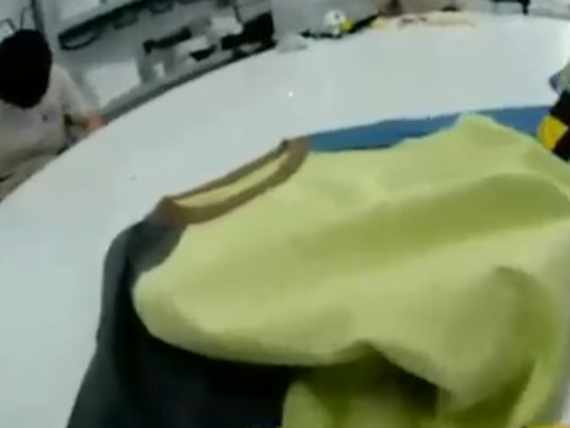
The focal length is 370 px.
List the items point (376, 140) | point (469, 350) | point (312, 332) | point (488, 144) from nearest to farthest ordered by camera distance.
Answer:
point (469, 350), point (312, 332), point (488, 144), point (376, 140)

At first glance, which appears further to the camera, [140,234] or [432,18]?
[432,18]

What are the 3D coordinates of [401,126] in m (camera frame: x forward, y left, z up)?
(0.328, -0.103, 0.083)

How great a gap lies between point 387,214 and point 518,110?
0.939ft

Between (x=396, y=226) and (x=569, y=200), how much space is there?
0.285 ft

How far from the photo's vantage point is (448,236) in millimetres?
143

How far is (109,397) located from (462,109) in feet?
1.306

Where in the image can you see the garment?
(371, 285)

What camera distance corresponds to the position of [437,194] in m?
0.149

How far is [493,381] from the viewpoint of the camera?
0.295 ft

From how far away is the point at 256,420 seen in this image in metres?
0.131

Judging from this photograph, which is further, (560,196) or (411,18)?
(411,18)

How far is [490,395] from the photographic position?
0.095 m

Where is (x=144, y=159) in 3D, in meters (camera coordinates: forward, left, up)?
(0.489, 0.198, 0.078)

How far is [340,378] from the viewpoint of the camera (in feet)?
0.429

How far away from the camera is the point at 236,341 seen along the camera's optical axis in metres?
0.127

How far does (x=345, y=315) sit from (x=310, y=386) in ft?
0.146

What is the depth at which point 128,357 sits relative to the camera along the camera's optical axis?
0.174m
